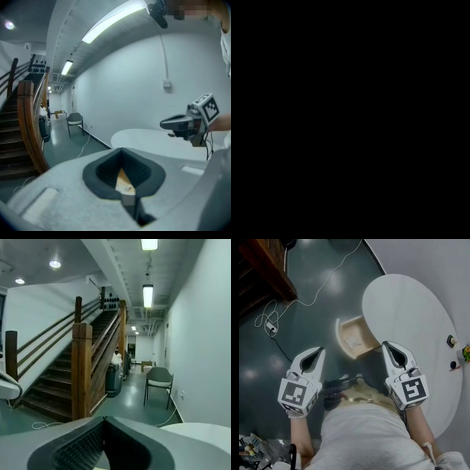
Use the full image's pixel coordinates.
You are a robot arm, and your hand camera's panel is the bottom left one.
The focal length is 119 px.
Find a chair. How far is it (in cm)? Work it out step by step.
Pixel: (156, 381)
Edges: (145, 385), (171, 389)
Size in pixels = √((171 - 145)² + (389 - 385)²) = 26 px
Real size ≈ 46.4 cm
Distance from the camera = focal length · real size / size in pixels = 119 · 46.4 / 26 = 212.4 cm
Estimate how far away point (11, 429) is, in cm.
113.4
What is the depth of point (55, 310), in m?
2.465
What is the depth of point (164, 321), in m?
3.461
